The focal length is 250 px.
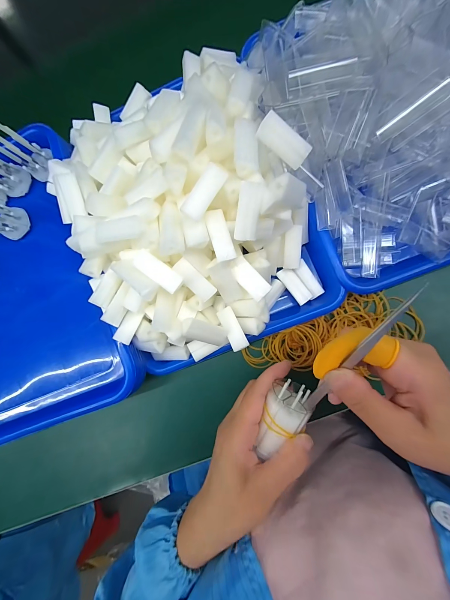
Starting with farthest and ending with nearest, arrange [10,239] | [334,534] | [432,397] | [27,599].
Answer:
[27,599]
[10,239]
[334,534]
[432,397]

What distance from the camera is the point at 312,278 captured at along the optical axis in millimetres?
279

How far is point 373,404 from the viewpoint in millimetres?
161

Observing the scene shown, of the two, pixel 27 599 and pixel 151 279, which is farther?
pixel 27 599

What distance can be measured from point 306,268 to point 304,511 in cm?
22.4

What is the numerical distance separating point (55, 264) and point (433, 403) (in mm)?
448

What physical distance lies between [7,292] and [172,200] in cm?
28.1

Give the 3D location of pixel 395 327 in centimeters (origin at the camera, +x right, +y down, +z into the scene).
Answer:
(19.0, 3.1, 27.8)

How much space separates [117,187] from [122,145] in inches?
1.66

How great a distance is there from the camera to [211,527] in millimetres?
199

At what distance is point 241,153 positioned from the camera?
195 mm

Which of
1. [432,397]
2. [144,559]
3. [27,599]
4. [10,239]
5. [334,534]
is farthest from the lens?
[27,599]

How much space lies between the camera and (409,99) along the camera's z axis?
20.6 centimetres

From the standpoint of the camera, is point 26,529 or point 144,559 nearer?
point 144,559

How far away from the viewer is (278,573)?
17.4 centimetres

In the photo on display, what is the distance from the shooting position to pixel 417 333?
0.913 feet

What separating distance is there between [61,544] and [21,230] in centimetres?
93.3

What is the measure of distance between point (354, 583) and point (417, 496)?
81mm

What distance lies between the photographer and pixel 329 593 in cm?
15.9

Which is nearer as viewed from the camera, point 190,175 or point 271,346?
point 190,175

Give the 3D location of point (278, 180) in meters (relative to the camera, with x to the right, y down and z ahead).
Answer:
(0.041, -0.092, 0.192)

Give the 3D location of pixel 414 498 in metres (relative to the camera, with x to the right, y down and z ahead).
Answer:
(0.147, 0.154, 0.194)

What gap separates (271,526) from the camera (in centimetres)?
20.1
